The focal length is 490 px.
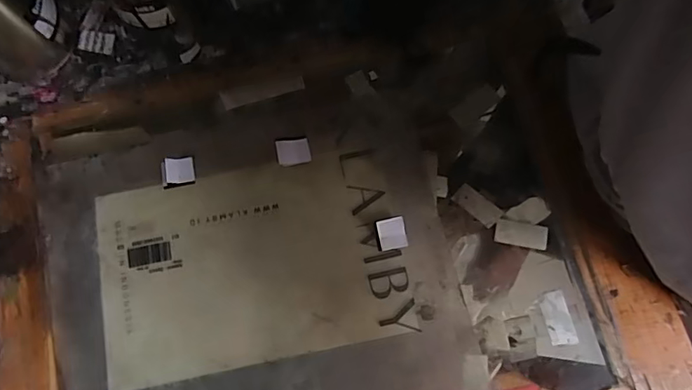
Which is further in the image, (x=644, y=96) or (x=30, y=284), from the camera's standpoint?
(x=30, y=284)

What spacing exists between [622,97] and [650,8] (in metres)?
0.08

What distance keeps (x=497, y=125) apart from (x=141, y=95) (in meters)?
0.43

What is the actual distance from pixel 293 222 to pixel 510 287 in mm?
246

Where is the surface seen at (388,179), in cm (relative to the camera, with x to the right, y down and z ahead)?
(4.7, -1.8, 56.2)

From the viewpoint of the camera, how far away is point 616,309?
1.728ft

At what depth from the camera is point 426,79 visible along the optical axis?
60.2 cm

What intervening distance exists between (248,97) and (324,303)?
0.26 m

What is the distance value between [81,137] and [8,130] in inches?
3.17

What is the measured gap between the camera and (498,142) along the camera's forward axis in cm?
57.6

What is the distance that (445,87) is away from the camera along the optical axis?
598 millimetres

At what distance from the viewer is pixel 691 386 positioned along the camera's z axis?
50.9 cm

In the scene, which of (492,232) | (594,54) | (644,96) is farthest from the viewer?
(492,232)

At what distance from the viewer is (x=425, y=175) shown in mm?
568

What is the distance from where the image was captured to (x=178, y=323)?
1.713ft

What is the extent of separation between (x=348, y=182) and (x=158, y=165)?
0.22m

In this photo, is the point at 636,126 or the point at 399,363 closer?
the point at 636,126

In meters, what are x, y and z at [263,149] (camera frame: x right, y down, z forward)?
(-0.097, -0.054, 0.575)

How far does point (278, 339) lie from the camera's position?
52.0 centimetres

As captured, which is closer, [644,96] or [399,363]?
[644,96]

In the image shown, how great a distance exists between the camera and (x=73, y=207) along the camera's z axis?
1.830ft

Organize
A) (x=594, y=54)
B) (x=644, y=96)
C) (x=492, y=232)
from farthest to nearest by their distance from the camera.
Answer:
(x=492, y=232), (x=594, y=54), (x=644, y=96)

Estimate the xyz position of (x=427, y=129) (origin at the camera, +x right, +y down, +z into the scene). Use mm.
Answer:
(95, -77, 579)
